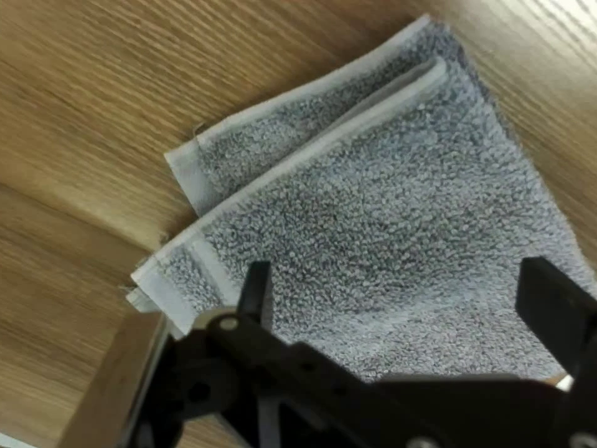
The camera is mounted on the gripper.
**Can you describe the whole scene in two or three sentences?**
A folded grey terry towel with paler edges lies on a brown wood-grain surface. My black gripper reaches in from the bottom of the view, with a finger on either side. Bright light reflects off the wood in the upper right corner.

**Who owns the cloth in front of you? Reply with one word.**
Unknown

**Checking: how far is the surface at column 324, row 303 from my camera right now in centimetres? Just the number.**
22.7

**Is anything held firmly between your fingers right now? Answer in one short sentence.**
No, my fingers are wide open and aren't gripping anything.

